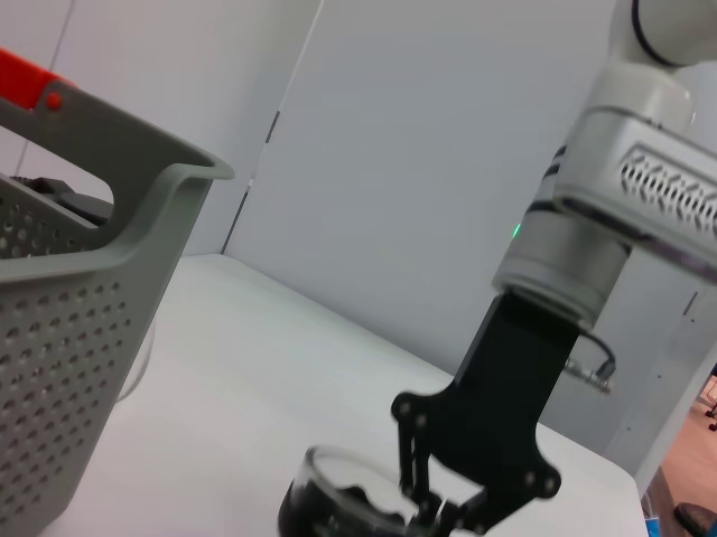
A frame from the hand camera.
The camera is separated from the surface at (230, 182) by 869 millimeters.
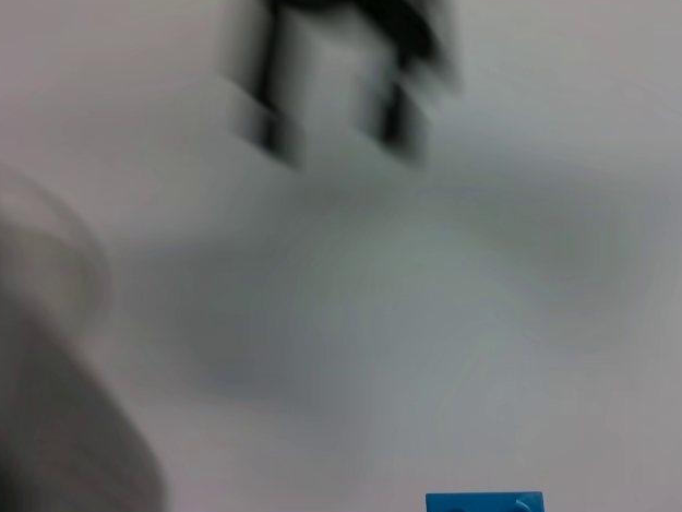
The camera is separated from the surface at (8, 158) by 454 millimeters.
